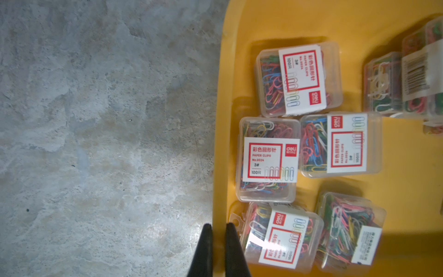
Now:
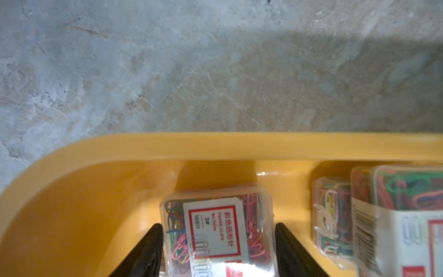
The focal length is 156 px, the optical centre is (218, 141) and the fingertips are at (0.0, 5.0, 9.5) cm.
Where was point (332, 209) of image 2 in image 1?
[384, 74]
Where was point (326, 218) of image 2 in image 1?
[379, 82]
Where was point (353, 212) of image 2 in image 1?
[404, 66]
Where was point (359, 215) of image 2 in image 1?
[410, 63]
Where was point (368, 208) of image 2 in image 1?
[419, 52]
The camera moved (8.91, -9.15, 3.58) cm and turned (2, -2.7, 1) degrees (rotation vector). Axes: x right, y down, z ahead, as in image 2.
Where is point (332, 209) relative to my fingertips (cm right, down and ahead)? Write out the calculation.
In image 1: (384, 74)
Lens distortion: small
Without the rotation = (384, 74) rotated by (-2, 2.7, -1) degrees = (397, 74)
Disparity in y = 74 - 209 = -135 px
Pixels from centre = 74 - 141 = -67 px
Depth = (focal length · move down - pixels from centre · move ahead) / disparity = (156 · (-9.15) - (-67) · 3.58) / (-135) = (-1427.4 - (-239.86)) / (-135) = -1187.54 / (-135) = 8.8 cm
Right of the camera ≈ 6.5 cm
Down from the camera ≈ 3.6 cm
Offset = (right, down, depth) - fingertips = (6.5, 3.6, 8.8) - (0.0, 5.0, 9.5) = (6.5, -1.4, -0.7) cm
Between the fingers? no
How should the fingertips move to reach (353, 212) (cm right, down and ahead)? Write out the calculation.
In image 1: (404, 66)
Lens distortion: small
Without the rotation = (404, 66) rotated by (-2, 2.7, -1) degrees = (418, 65)
Disparity in y = 65 - 212 = -147 px
Pixels from centre = 65 - 141 = -76 px
Depth = (focal length · move down - pixels from centre · move ahead) / disparity = (156 · (-9.15) - (-76) · 3.58) / (-147) = (-1427.4 - (-272.08)) / (-147) = -1155.32 / (-147) = 7.9 cm
Right of the camera ≈ 6.9 cm
Down from the camera ≈ 3.4 cm
Offset = (right, down, depth) - fingertips = (6.9, 3.4, 7.9) - (0.0, 5.0, 9.5) = (6.9, -1.6, -1.6) cm
Between the fingers? no
